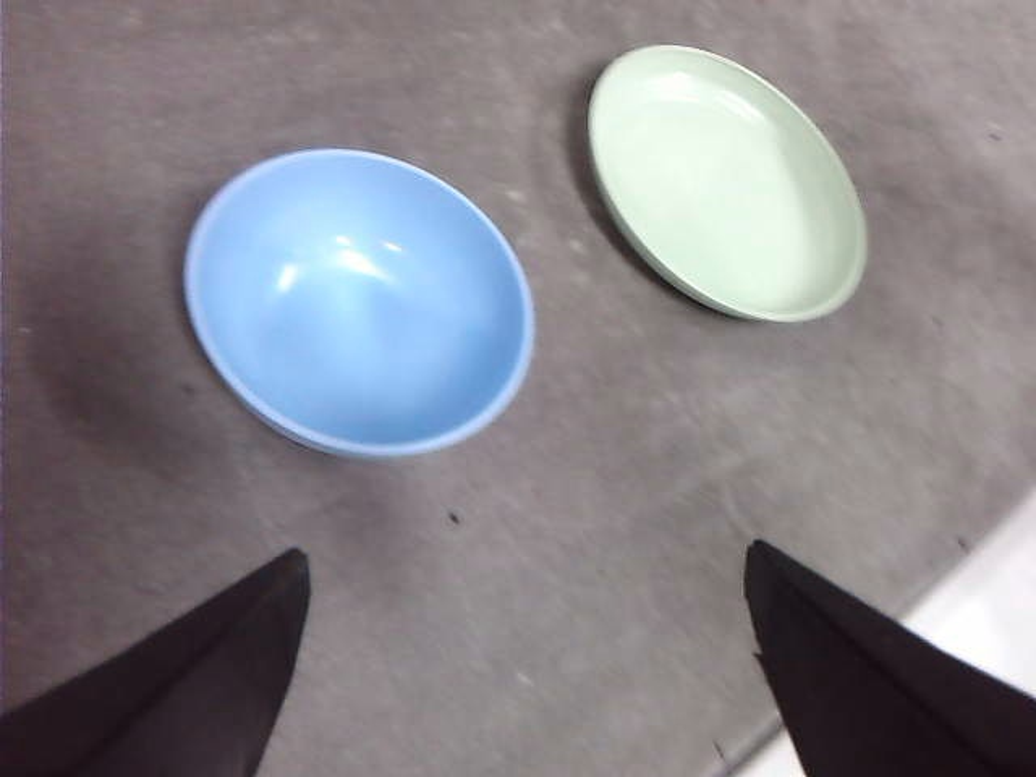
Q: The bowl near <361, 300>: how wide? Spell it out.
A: fourteen centimetres
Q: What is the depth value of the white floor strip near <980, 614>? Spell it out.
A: forty-three centimetres
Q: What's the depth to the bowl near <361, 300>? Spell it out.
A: thirty-four centimetres
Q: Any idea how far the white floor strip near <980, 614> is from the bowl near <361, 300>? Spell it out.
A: thirty-nine centimetres
